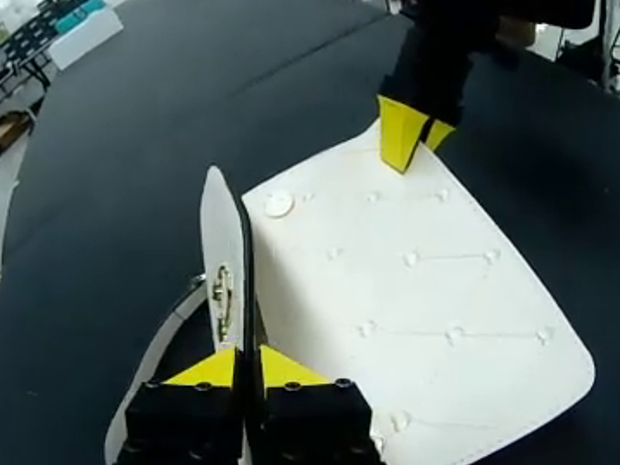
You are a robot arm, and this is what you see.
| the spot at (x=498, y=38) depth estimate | 18.9 cm |
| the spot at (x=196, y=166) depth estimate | 36.6 cm |
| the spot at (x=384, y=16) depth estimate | 48.1 cm |
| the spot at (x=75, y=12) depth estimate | 153.1 cm |
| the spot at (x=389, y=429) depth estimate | 12.8 cm |
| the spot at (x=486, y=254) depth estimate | 16.0 cm |
